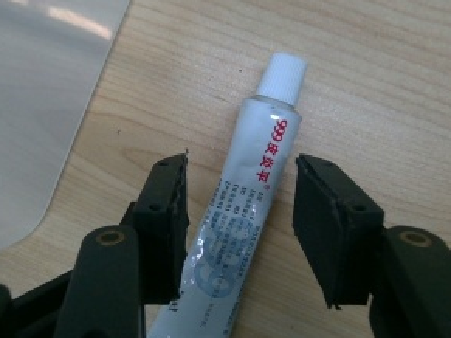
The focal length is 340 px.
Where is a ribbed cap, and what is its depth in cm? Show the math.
Location: (282, 76)
Edge pixels: (265, 71), (301, 84)
Span in pixels = sqrt((301 - 265)^2 + (84 - 71)^2) = 38 px
True span: about 1.3 cm
Depth = focal length * true span / span in pixels = 340 * 1.3 / 38 = 11.6 cm
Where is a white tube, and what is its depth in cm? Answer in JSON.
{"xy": [194, 321], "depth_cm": 11.6}
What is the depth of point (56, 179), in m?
0.14
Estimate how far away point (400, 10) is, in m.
0.13
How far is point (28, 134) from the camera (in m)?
0.14
